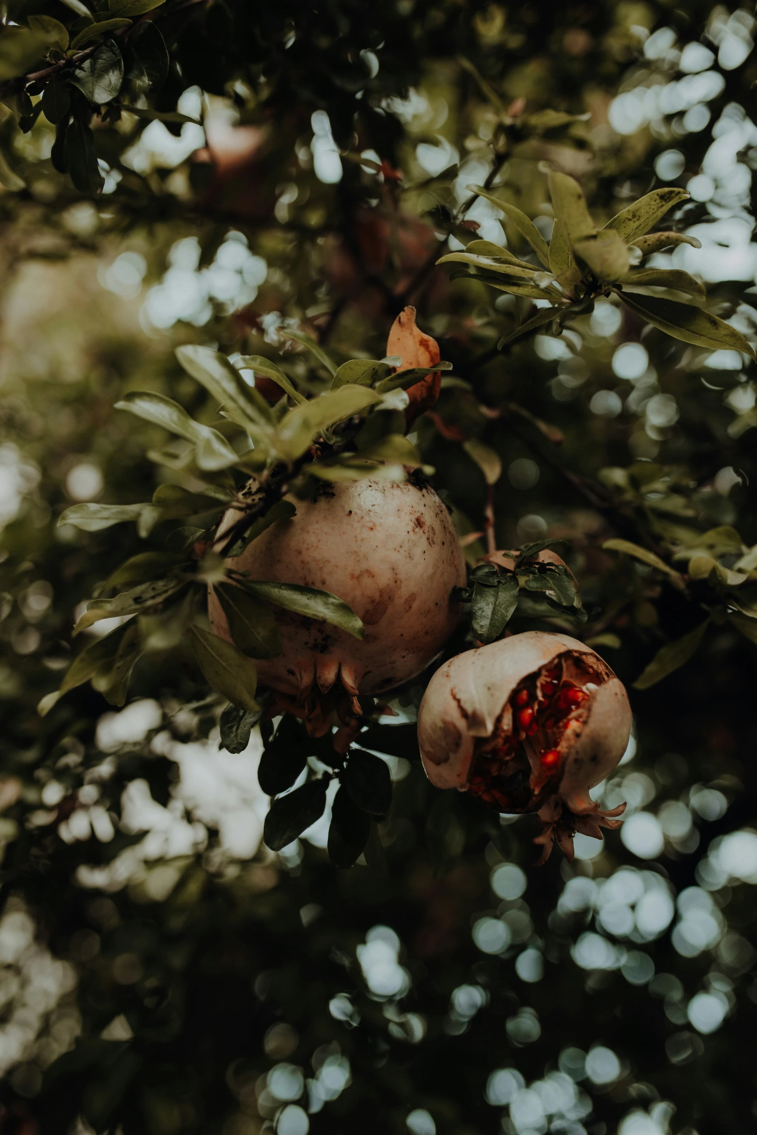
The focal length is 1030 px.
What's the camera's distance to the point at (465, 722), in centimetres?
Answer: 33.6cm.
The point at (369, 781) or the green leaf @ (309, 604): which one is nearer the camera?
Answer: The green leaf @ (309, 604).
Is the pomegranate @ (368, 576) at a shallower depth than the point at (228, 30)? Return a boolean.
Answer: True
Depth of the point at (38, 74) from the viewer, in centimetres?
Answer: 39.6cm.
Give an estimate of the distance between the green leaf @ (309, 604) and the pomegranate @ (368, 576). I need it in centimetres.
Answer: 3.3cm.
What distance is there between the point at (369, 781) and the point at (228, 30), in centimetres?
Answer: 35.9cm.
